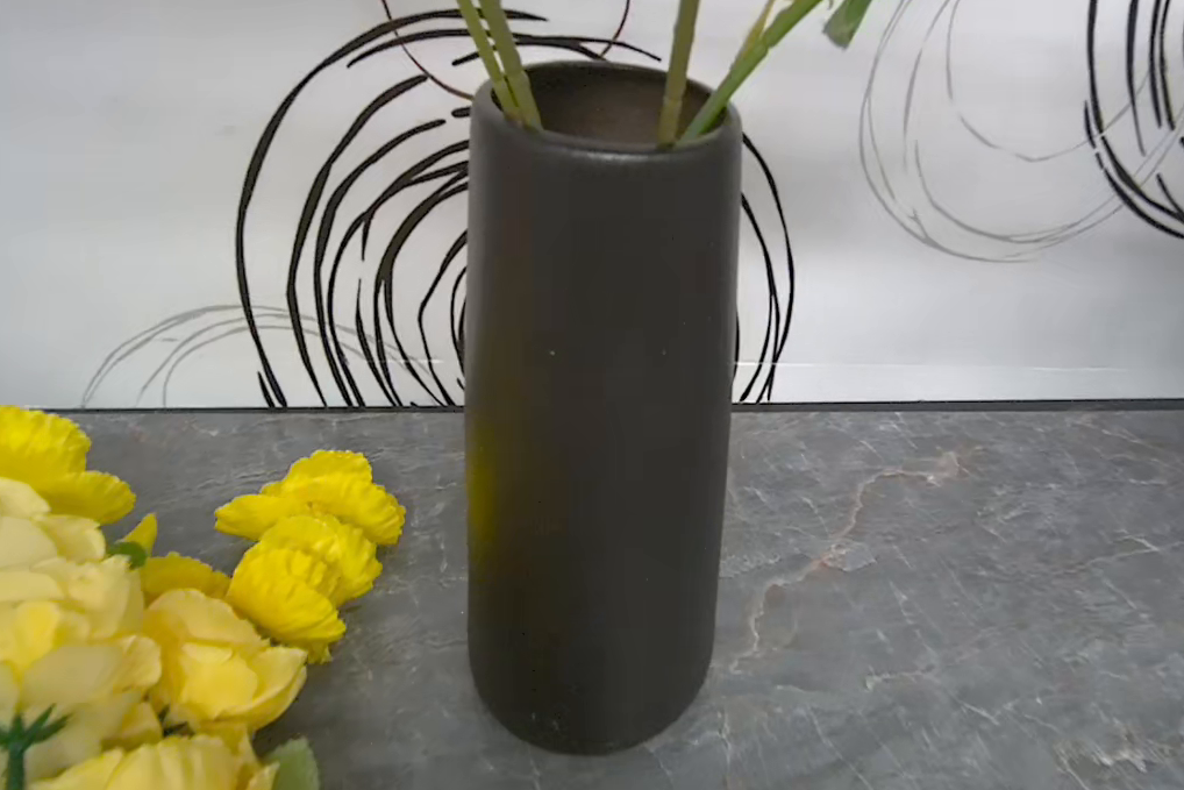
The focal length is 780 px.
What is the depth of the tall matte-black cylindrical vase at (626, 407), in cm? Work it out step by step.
Physical size ≈ 8.0 cm
Opposite edges: (464, 403), (730, 411)
Size in the image = √((730 − 464)² + (411 − 403)²) = 266 px
Distance from the camera = focal length × physical size ÷ size in the image = 780 × 8.0 ÷ 266 = 23.5 cm
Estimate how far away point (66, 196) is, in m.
0.391
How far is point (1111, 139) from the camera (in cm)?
46.9
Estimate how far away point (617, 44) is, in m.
0.399
